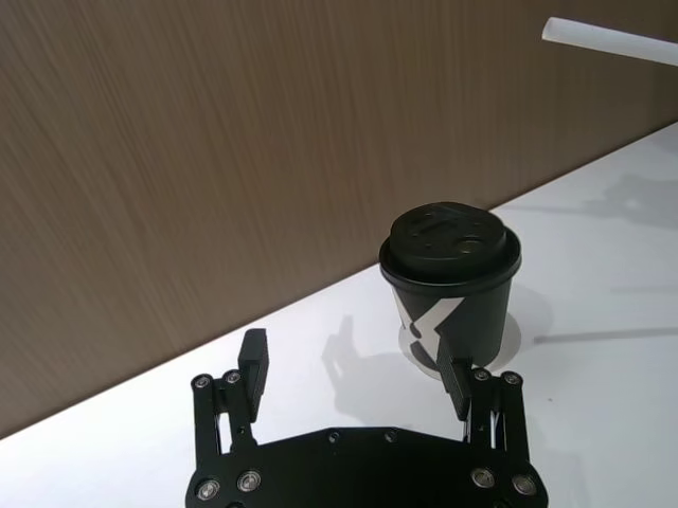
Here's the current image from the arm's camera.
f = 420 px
Which is farther out, point (414,291) or point (279,114)? Point (279,114).
how far is it the cup seen at (449,283) to point (81,153)
[millimetres] 262 mm.
distance camera the cup seen at (449,283)
[millimetres] 235 mm.
